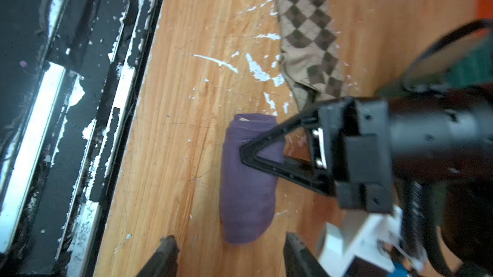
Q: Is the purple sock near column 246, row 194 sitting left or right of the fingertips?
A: Easy: right.
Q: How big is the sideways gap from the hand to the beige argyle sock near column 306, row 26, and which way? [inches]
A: Estimate: 3.8 inches to the right.
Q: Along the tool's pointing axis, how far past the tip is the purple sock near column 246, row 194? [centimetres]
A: Estimated 6.3 centimetres.
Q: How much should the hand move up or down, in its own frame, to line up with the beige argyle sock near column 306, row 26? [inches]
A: The gripper should go 3.6 inches up.
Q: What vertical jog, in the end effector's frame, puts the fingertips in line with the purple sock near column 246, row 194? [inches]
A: It's 1.2 inches down in the gripper's frame.
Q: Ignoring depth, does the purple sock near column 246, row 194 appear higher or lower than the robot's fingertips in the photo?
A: In the photo, the purple sock near column 246, row 194 appears higher than the robot's fingertips.
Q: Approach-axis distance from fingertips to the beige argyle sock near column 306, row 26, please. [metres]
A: Still 0.213 metres.
